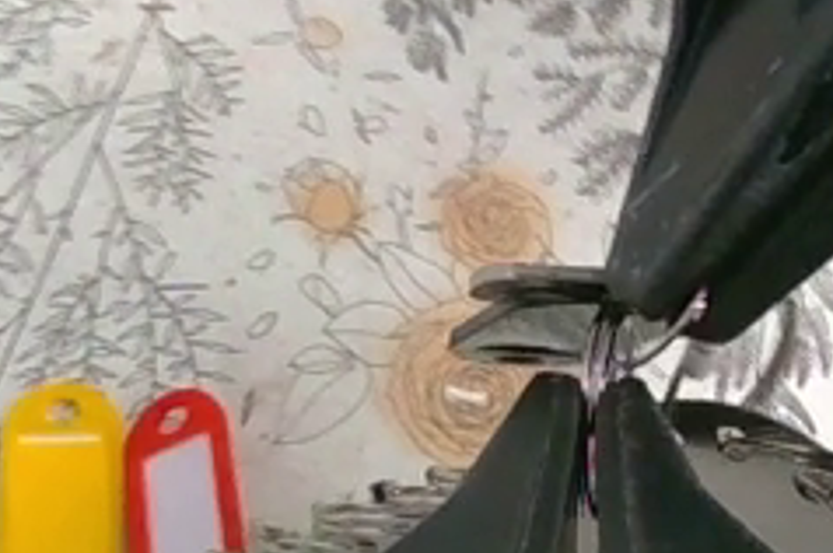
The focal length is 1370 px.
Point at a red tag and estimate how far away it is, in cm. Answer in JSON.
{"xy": [180, 488], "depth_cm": 25.4}
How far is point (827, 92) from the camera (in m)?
0.117
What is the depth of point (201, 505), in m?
0.254
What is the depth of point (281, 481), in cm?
26.7
